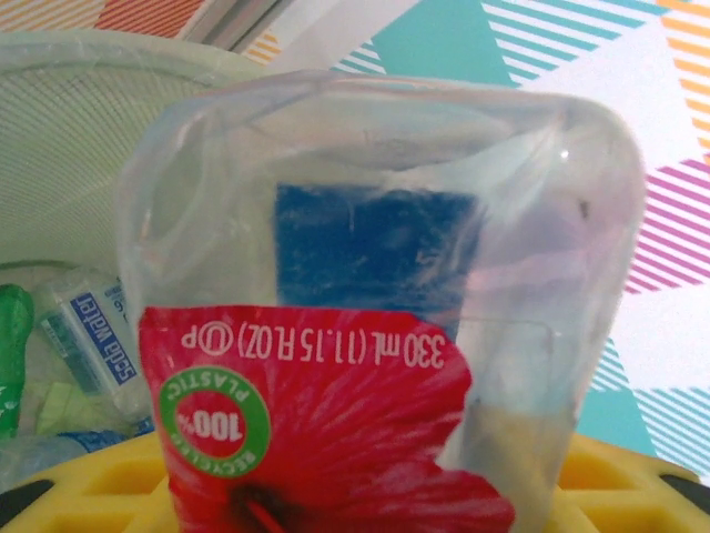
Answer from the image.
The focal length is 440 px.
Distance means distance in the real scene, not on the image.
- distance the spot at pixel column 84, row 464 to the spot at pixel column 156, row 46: 15.5 centimetres
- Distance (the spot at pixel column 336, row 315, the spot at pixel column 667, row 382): 39.2 centimetres
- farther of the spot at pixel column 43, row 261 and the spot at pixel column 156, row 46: The spot at pixel column 43, row 261
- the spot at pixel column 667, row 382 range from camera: 34.1 centimetres
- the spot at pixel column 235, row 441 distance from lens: 5.3 centimetres
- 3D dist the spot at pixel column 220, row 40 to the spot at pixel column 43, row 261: 25.0 centimetres
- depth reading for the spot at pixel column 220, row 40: 40.4 centimetres
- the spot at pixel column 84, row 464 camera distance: 6.7 centimetres
